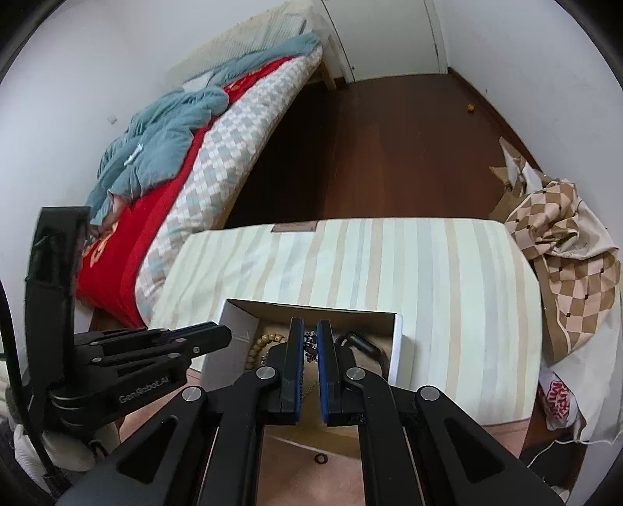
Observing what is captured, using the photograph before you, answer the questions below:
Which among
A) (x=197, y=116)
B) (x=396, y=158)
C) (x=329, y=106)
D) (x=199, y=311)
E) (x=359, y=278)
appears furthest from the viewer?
(x=329, y=106)

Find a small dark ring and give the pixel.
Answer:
(319, 459)

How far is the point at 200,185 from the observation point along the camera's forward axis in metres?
0.519

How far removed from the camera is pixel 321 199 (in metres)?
0.997

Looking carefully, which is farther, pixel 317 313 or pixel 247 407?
pixel 317 313

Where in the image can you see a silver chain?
[309,343]

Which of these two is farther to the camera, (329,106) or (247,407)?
(329,106)

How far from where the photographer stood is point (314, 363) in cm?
24.3

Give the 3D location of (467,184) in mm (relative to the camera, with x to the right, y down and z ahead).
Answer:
(634, -321, 777)

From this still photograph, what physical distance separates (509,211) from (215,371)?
28.91 inches

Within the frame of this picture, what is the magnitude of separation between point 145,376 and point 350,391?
95 mm

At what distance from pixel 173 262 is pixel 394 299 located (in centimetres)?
42.0

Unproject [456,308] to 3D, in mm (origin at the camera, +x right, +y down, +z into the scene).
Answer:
(152, 46, 215)

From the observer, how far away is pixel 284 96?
81.3 centimetres

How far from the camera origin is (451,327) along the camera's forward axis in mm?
208

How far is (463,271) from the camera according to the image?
0.228 m

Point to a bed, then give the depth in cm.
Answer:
(233, 155), 57.1 cm

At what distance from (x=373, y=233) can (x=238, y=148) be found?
1.605 feet

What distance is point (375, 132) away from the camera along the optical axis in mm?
1123

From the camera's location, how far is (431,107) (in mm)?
1101
